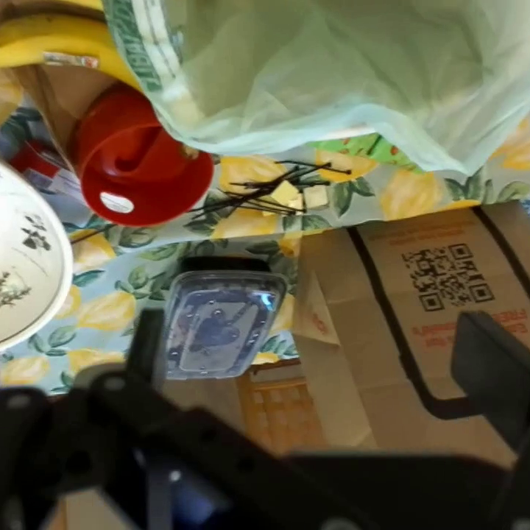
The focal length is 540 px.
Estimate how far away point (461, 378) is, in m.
0.157
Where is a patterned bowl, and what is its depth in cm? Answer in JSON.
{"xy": [26, 243], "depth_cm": 57.7}
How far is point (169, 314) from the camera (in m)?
0.653
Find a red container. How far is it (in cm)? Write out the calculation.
Location: (144, 163)
Endpoints: (80, 120), (185, 212)
Apparent span = sqrt((185 - 80)^2 + (212 - 120)^2) = 140 px
Physical span: about 13.0 cm
Distance from the camera = focal length * physical span / apparent span = 540 * 13.0 / 140 = 50.1 cm
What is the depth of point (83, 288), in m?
0.671
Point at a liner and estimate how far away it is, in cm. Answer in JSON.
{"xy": [364, 73], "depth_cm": 27.8}
